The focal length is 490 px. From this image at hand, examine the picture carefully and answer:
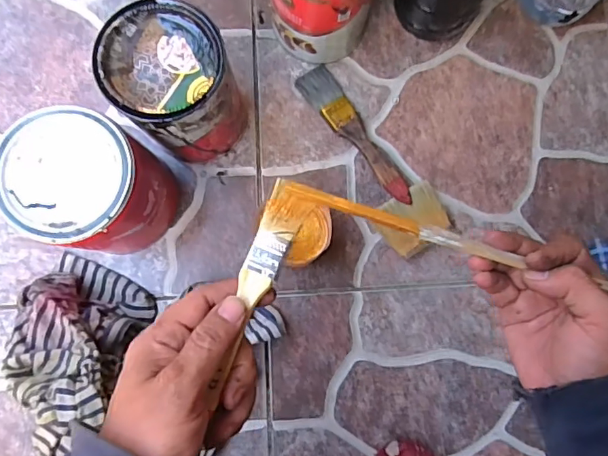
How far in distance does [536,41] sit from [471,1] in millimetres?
119

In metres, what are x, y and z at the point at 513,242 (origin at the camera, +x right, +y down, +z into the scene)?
(0.136, 0.009, 0.313)

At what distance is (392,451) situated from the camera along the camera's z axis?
1.493 feet

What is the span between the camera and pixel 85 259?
496 millimetres

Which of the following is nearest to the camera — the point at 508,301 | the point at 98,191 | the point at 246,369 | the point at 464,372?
the point at 246,369

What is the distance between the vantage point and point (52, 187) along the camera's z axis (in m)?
0.38

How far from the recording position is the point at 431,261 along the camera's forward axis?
1.638 feet

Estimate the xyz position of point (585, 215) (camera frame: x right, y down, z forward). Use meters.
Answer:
(0.300, -0.013, 0.509)

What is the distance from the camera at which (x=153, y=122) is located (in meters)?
0.38

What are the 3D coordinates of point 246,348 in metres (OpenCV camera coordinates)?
(-0.033, 0.069, 0.288)

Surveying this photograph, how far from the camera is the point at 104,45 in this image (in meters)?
0.38

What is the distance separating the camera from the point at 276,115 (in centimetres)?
51.4

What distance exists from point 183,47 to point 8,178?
0.17m

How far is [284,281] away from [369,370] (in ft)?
0.40

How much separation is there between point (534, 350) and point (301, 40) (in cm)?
35.4

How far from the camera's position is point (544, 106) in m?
0.53

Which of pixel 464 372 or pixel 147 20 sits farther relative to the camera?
pixel 464 372

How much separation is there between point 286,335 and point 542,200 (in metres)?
0.30

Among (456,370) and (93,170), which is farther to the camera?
(456,370)

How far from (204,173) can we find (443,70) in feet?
0.92

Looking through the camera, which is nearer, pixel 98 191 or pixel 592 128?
pixel 98 191

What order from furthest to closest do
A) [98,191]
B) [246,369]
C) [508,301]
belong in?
[98,191] > [508,301] > [246,369]

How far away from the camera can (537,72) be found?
52.8cm
